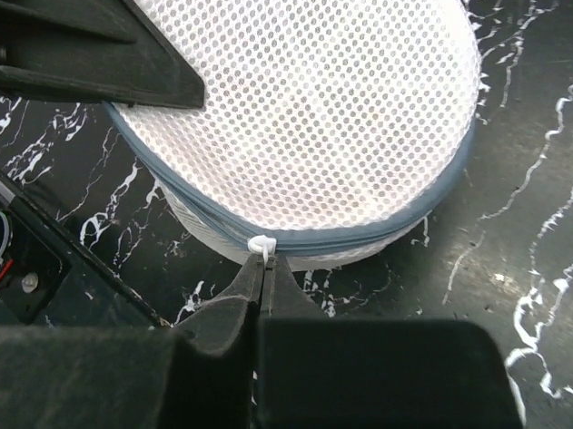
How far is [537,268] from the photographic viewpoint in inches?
9.37

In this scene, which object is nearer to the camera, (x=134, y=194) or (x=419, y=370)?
(x=419, y=370)

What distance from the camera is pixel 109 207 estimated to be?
37.0cm

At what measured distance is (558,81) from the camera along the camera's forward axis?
26.2 centimetres

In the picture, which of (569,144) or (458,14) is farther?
(569,144)

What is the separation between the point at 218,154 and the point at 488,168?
18.9cm

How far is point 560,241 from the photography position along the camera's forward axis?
23.8 centimetres

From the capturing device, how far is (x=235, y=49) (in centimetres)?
17.1

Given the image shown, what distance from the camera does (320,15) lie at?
0.174 meters

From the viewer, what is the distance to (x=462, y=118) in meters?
0.168

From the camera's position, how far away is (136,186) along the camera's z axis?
0.365 meters

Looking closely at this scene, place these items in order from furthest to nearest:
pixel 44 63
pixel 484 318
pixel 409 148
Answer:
pixel 484 318
pixel 409 148
pixel 44 63

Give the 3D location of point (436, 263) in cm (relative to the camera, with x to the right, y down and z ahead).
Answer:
(9.9, 3.2, 25.9)

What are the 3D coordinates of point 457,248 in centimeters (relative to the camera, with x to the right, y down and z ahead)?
(11.2, 2.2, 25.7)

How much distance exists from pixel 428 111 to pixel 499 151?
0.125 meters

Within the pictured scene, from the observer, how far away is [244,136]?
172mm

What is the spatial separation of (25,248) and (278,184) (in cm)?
34.1

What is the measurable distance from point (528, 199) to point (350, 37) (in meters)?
0.162

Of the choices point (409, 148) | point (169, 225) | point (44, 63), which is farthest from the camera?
point (169, 225)

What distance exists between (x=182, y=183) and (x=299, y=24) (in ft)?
0.284

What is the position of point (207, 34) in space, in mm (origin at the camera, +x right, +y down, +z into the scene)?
(-34, -77, 168)

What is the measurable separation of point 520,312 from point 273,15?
0.216m

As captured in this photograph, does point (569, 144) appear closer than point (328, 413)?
No
